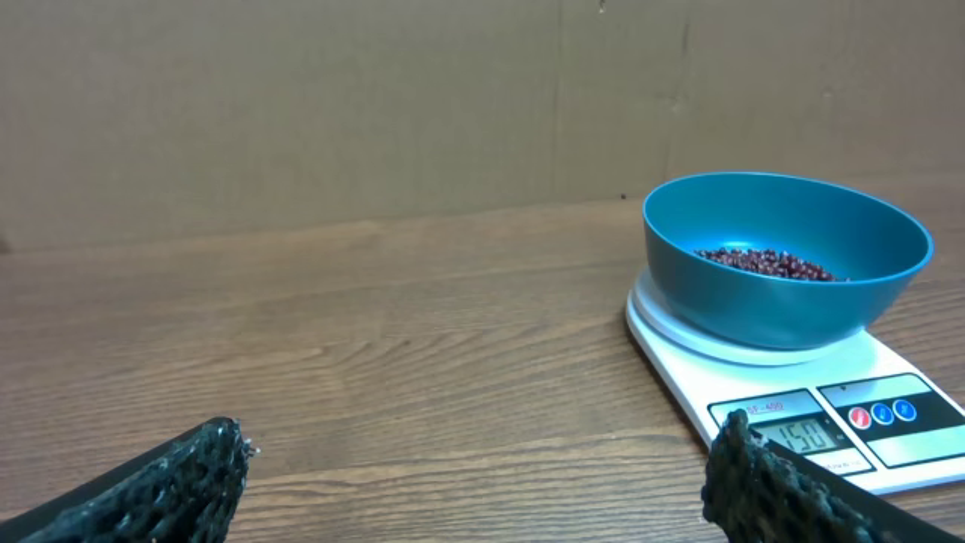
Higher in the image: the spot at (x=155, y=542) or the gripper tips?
The gripper tips.
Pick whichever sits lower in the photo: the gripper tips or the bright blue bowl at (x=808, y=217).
The gripper tips.
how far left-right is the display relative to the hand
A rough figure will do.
0.18m to the right.
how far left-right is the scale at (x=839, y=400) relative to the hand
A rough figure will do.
0.21m to the right.
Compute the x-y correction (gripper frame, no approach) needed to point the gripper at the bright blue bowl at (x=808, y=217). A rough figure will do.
0.25m to the right, then 0.06m down.
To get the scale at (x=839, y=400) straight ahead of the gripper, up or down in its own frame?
Down.
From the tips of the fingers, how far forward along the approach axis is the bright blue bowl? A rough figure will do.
About 0.29m.
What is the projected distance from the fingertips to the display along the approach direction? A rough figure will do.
About 0.14m.
